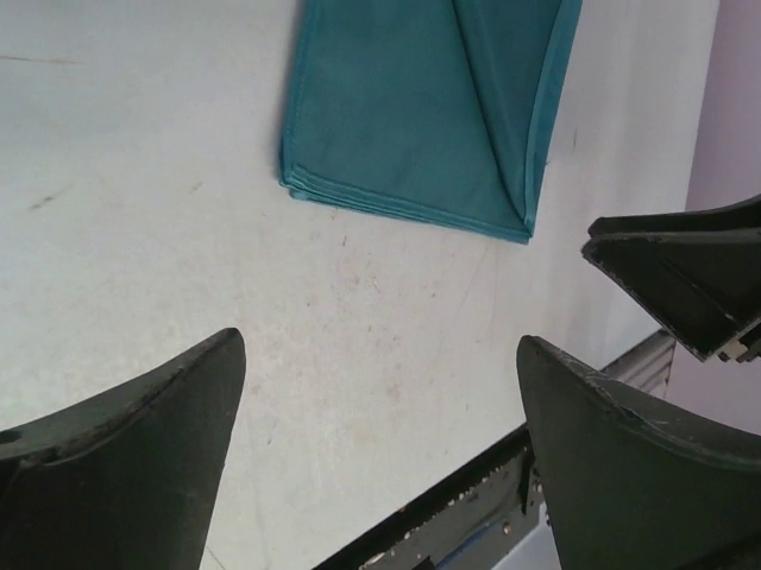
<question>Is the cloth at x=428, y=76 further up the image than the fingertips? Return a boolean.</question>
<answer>True.</answer>
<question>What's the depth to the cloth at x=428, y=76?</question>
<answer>About 0.314 metres.</answer>
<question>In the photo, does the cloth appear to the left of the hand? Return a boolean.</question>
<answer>False</answer>
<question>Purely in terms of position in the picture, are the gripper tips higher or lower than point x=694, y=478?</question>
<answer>Higher.</answer>
